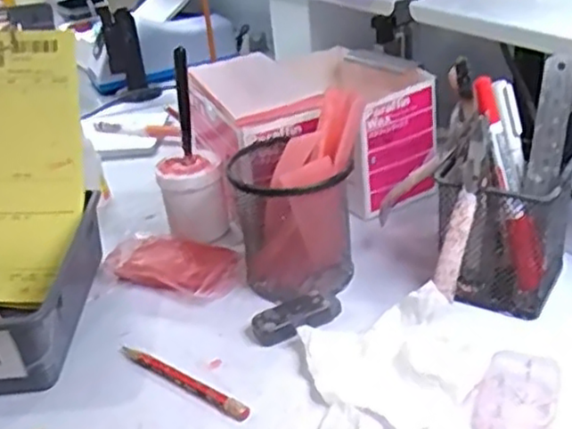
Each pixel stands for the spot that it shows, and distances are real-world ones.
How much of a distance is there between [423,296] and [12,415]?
10.53 inches

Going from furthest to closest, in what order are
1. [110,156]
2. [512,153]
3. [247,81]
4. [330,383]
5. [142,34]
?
[142,34] → [110,156] → [247,81] → [512,153] → [330,383]

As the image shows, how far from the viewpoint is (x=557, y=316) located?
17.89 inches

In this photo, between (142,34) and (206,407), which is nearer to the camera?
(206,407)

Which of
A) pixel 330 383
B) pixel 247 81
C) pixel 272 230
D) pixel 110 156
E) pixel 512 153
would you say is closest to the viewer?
pixel 330 383

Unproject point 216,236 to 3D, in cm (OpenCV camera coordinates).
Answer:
(-5.9, 1.9, 58.7)

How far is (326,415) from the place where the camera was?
392mm

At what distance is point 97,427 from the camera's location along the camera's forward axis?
41.1 centimetres

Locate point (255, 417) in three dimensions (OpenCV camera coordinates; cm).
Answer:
(-1.8, 12.1, 40.5)

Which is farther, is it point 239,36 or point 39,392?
point 239,36

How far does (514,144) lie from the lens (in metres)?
0.463

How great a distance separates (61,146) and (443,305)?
31.1cm

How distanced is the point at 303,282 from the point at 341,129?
12.1cm

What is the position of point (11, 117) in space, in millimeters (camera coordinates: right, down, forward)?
(-215, -76, 532)

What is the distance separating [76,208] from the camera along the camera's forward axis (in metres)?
0.536

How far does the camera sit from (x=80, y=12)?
1.147m

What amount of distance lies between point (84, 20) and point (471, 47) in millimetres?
685

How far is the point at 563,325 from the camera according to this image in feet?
1.467

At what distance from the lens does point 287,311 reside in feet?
1.516

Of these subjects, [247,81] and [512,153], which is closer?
[512,153]

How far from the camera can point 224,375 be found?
0.444 m

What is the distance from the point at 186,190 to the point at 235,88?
0.165 m

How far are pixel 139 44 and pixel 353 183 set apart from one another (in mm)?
470
